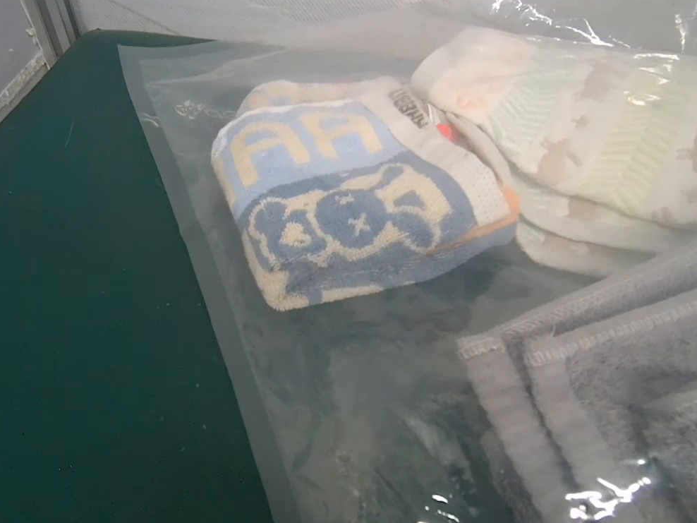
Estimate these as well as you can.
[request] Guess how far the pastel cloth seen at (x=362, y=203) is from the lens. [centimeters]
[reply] It's roughly 21.8 centimeters from the lens.
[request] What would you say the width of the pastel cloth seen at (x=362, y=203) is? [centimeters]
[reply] That'd be about 12.4 centimeters.
